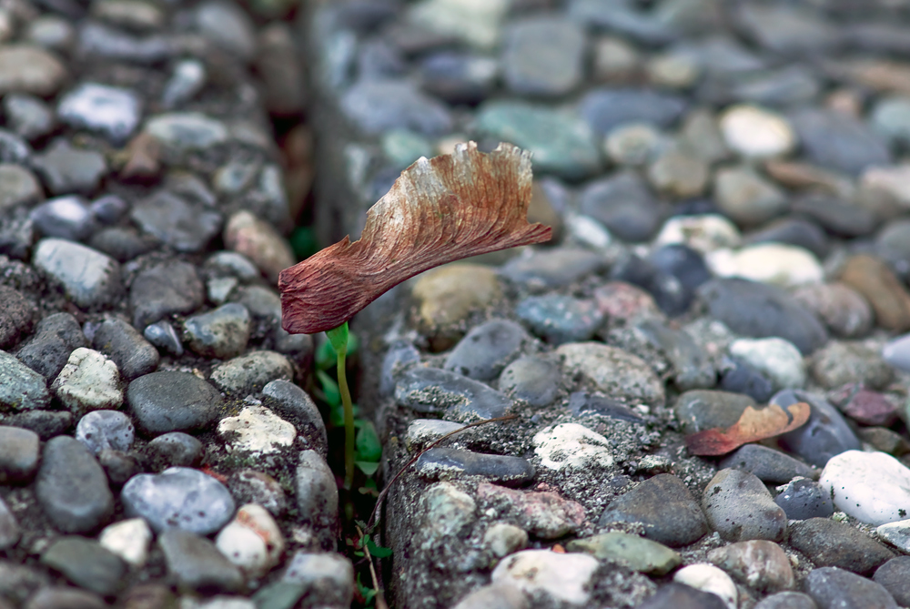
As the crow flies, the greenish stone at (543, 137) to the gray pebble at (178, 501) is 10.9 centimetres.
The span of the smooth stone at (763, 312) along its longest direction is 2.2 centimetres.
To fit around the maple seed, the fingers should spread 1.1 centimetres.
The length of the greenish stone at (543, 137) is about 2.5 centimetres.
A straight line from the dry stick at (419, 454) to the green seedling stem at (346, 401) would be 1.2 centimetres long.
